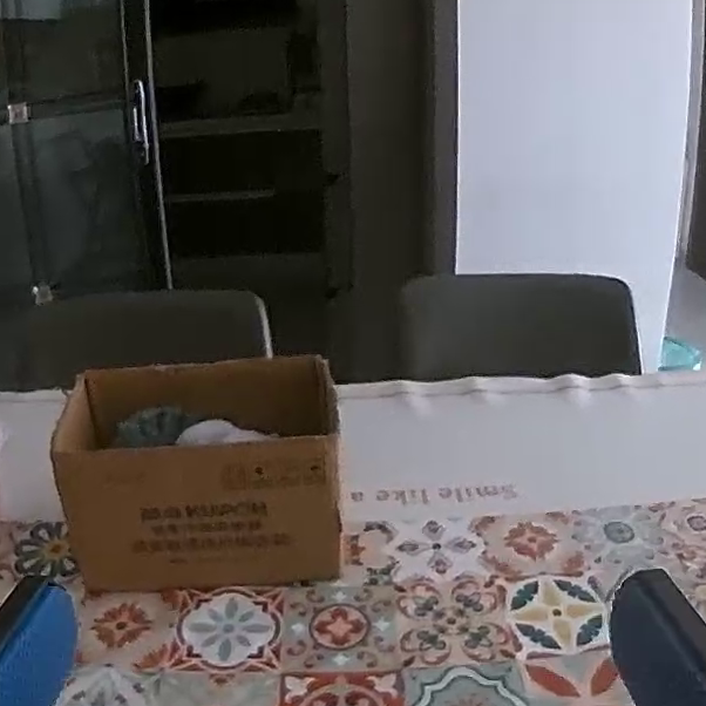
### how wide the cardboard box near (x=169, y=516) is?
22.6 centimeters

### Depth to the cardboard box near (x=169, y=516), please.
56.8 centimeters

